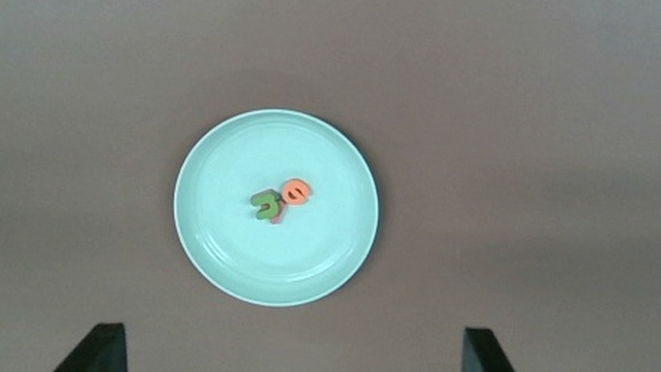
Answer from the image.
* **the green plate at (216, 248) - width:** 200 mm
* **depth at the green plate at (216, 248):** 580 mm
